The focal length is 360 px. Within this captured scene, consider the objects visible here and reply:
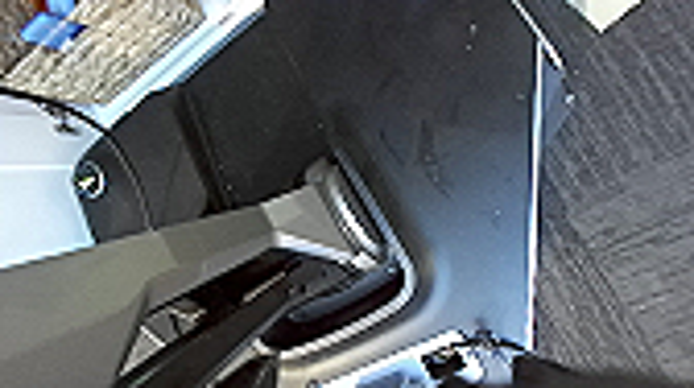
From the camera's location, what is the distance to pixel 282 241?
0.27 meters

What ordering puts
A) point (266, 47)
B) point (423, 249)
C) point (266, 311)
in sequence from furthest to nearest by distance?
1. point (266, 47)
2. point (423, 249)
3. point (266, 311)

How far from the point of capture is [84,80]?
0.66m

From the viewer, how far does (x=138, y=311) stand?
0.14 m

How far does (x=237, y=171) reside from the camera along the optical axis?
20.03 inches

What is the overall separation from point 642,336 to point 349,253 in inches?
23.73

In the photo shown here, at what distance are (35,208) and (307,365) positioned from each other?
0.51 metres

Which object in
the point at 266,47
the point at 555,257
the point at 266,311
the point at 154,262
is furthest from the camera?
the point at 555,257

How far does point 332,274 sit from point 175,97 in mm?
389

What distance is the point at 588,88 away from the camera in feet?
1.95

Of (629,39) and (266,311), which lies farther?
(629,39)

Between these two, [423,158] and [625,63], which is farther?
[625,63]

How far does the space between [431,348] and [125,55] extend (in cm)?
70.2

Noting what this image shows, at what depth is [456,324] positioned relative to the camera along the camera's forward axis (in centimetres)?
38.3

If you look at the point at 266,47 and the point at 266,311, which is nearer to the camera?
the point at 266,311

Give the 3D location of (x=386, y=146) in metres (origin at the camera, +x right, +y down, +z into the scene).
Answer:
(0.055, -0.058, 0.409)

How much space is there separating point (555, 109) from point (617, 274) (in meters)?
0.39

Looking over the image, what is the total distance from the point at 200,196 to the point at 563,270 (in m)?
0.61

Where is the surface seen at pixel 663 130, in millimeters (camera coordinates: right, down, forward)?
(521, -108, 571)

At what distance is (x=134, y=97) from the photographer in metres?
0.75

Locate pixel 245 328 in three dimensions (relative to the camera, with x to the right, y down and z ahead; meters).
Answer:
(-0.053, 0.076, 0.207)

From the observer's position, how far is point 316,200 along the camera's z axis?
0.32m

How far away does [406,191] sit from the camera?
0.40 metres
